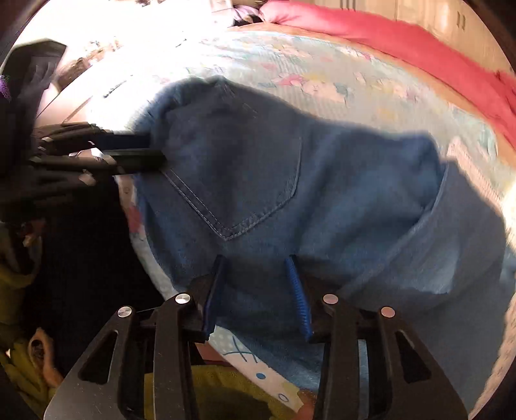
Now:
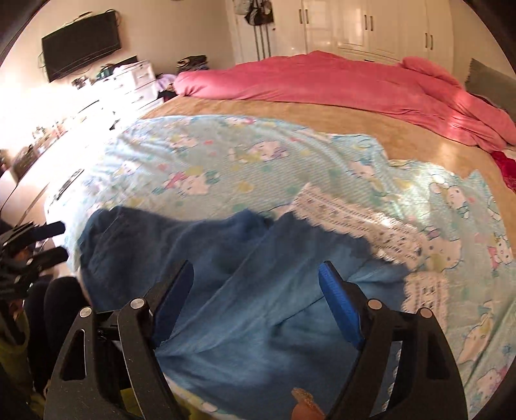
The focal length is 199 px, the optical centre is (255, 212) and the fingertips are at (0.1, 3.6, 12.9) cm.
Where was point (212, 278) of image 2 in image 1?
[402, 207]
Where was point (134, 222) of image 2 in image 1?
[247, 101]
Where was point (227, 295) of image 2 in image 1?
[426, 237]
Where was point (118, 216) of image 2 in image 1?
[219, 85]
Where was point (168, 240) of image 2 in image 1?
[311, 136]
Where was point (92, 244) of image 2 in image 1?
[165, 122]
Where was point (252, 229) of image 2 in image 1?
[423, 159]
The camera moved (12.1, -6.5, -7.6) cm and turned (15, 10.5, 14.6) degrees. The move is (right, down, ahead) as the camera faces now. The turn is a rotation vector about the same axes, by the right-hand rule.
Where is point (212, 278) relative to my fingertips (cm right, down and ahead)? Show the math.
Match in image 1: (402, 207)
Lens distortion: too large to triangulate
Depth by eye ≈ 20.8 cm
Right of the camera ≈ -4.8 cm
Down from the camera ≈ 7.3 cm
Offset = (right, down, depth) − fingertips = (-4.8, 7.3, 20.8) − (0.1, 3.6, 12.9) = (-4.9, 3.7, 7.9) cm
Between the fingers? no
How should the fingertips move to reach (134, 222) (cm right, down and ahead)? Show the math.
Match in image 1: (247, 101)
Lens distortion: too large to triangulate
Depth by eye ≈ 26.0 cm
Right of the camera ≈ -18.3 cm
Down from the camera ≈ 1.5 cm
Offset = (right, down, depth) − fingertips = (-18.3, 1.5, 26.0) − (0.1, 3.6, 12.9) = (-18.4, -2.1, 13.1) cm
Between the fingers? no
